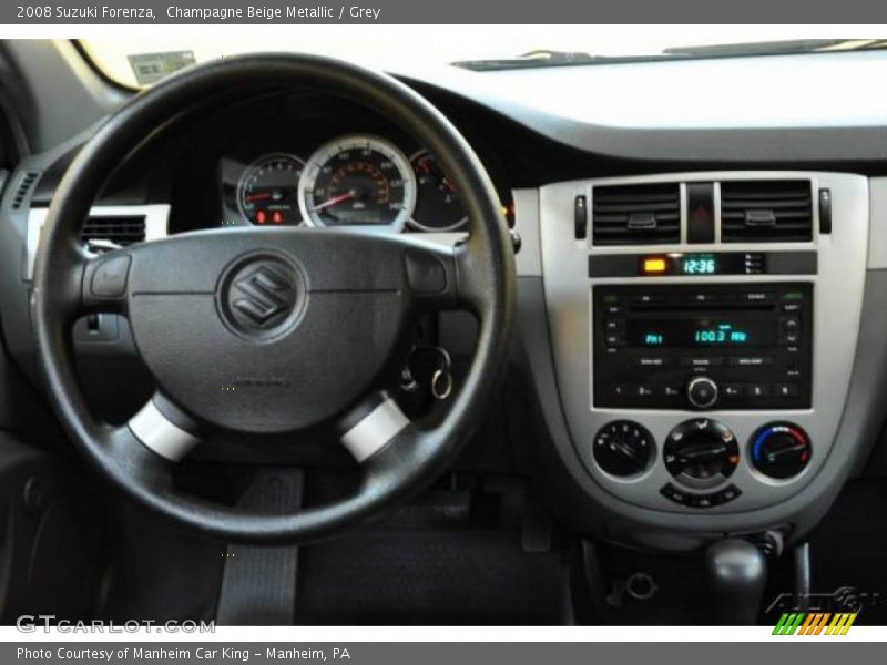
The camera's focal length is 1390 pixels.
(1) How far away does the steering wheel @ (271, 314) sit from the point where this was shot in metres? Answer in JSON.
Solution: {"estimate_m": 1.07}
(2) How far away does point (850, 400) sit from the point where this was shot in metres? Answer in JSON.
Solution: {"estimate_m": 1.24}
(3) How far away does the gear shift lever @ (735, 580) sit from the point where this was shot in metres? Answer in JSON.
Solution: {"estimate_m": 1.19}
